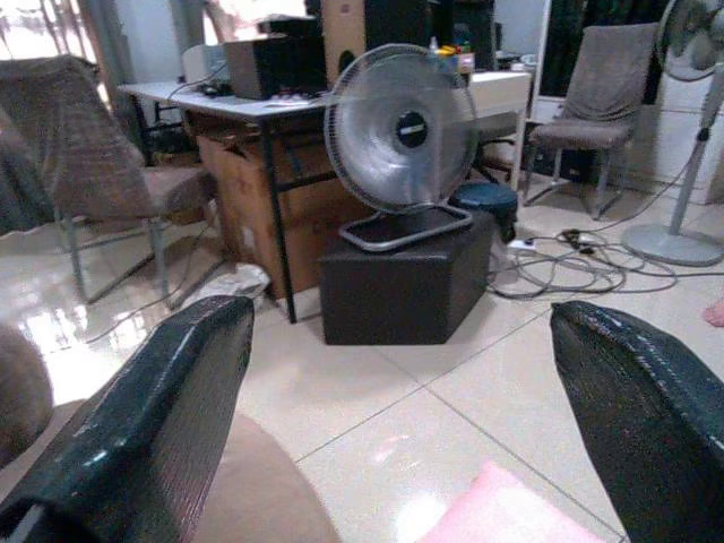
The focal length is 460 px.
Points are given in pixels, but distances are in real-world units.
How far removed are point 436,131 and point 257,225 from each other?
0.642 m

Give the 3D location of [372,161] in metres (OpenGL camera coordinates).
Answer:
(0.017, 0.286, -1.209)

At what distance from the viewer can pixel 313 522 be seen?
55.2 centimetres

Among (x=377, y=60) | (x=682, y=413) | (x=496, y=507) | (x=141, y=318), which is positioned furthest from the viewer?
(x=141, y=318)

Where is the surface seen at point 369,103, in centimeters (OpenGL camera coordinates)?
(0.8, 42.7, -118.0)

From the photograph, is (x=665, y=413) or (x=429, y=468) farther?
(x=429, y=468)

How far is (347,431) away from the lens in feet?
3.503

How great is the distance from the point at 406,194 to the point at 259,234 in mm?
528

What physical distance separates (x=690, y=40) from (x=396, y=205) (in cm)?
121.4

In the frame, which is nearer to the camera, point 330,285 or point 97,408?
point 97,408

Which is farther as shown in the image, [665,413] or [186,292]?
[186,292]

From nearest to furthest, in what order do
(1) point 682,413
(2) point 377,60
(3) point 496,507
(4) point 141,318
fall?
(1) point 682,413, (3) point 496,507, (2) point 377,60, (4) point 141,318

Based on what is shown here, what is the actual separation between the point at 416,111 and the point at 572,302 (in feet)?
3.929

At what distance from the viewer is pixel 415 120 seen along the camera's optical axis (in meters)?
1.196

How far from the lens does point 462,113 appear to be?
1251mm

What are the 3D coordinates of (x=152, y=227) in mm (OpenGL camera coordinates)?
(-696, 139, -1502)

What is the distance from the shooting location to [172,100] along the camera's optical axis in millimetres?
1576

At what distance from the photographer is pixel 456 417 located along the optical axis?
1.090m

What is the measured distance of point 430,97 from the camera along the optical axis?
121.5 cm

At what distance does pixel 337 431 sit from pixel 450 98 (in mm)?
895

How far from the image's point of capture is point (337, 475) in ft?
3.199

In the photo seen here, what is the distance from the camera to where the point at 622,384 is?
0.075m

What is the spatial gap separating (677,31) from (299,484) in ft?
6.148
